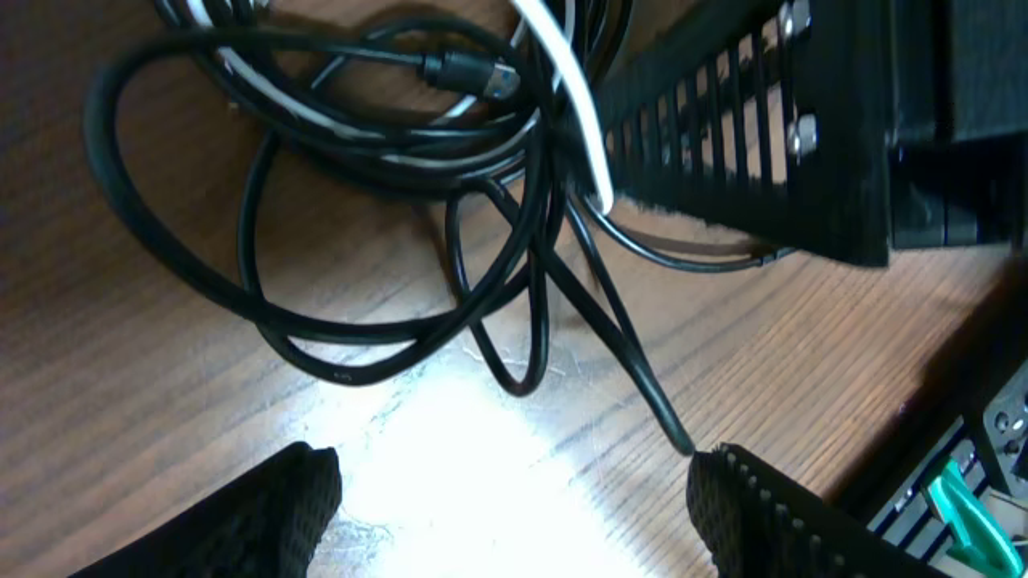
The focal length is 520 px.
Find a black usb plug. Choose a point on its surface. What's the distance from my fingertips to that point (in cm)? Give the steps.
Where the fingertips would meet: at (512, 474), depth: about 9.5 cm
Black usb plug: at (461, 71), depth: about 16.4 cm
Ahead = object depth - fingertip depth = 16.4 - 9.5 = 6.9 cm
Right of the fingertips: about -1.7 cm
Down from the fingertips: about -10.3 cm
Distance = sqrt(ahead^2 + right^2 + down^2) = sqrt(6.9^2 + (-1.7)^2 + (-10.3)^2) = 12.5 cm
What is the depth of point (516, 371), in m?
0.194
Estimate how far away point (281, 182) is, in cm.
15.8
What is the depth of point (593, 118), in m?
0.132
